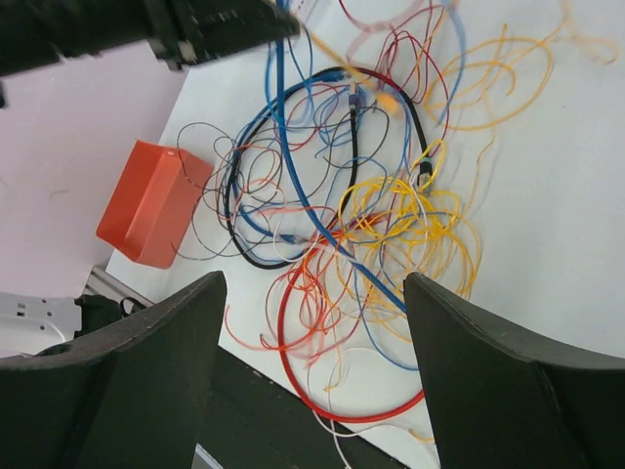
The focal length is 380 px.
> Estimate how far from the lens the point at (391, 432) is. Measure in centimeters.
approx. 36.4 centimeters
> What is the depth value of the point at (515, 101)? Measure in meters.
approx. 0.389 meters
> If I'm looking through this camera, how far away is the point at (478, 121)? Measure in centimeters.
approx. 40.6 centimeters
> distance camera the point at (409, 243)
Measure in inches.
approx. 16.0 inches
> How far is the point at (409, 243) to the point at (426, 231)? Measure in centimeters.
approx. 2.2 centimeters
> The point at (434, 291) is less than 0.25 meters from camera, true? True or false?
true
